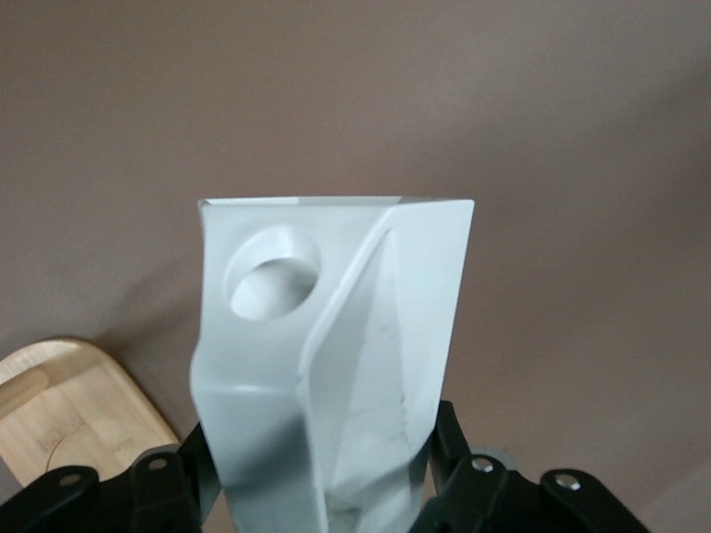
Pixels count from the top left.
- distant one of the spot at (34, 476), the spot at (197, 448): The spot at (34, 476)
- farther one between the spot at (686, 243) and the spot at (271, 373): The spot at (686, 243)
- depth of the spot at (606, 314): 470 mm
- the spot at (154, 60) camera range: 365 mm
